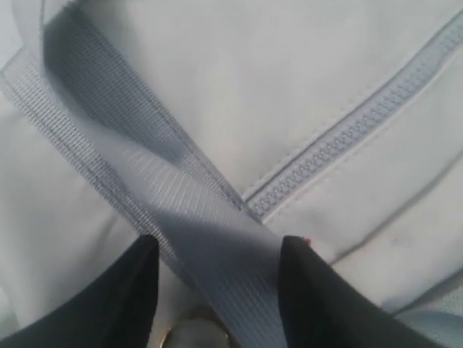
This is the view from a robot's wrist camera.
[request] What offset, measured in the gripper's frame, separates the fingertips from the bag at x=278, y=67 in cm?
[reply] It needs 2.3cm to the right, 5.3cm up and 5.3cm forward.
